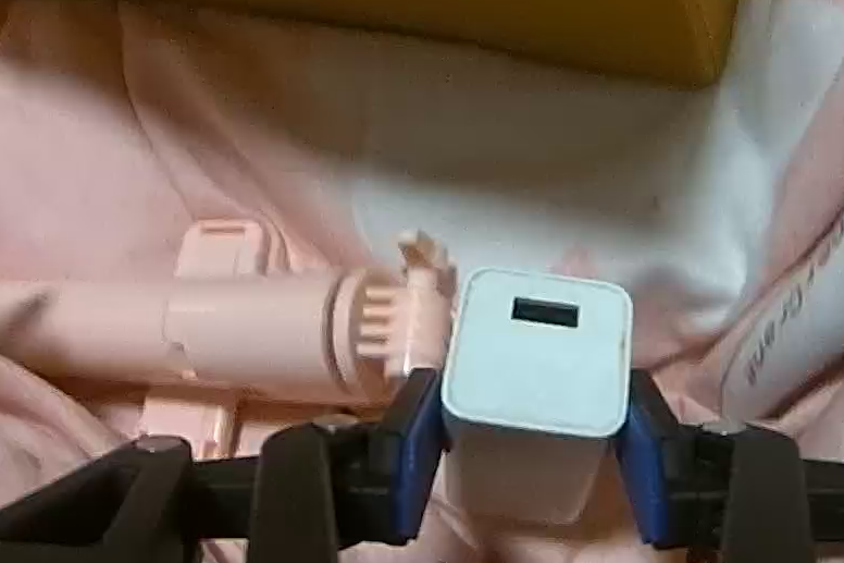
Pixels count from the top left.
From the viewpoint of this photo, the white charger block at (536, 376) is 11.8 centimetres away.
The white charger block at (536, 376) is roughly 2.7 centimetres across.
